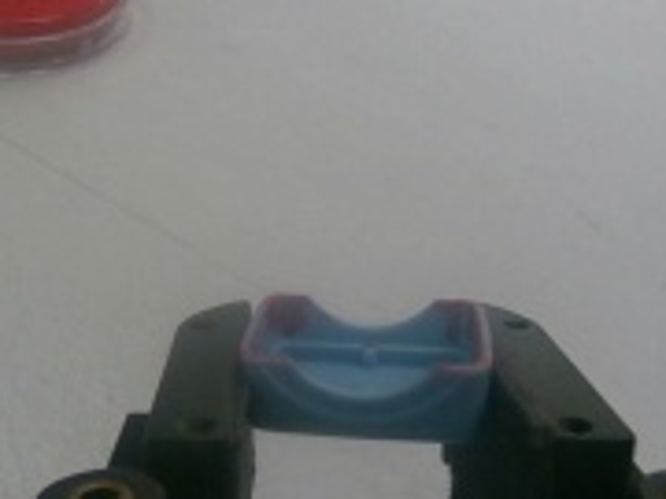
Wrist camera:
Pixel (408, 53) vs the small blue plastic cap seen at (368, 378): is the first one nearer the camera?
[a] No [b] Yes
[a]
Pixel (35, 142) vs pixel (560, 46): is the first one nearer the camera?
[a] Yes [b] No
[a]
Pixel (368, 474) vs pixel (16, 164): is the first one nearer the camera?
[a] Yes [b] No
[a]
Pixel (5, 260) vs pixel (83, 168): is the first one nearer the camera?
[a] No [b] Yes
[b]
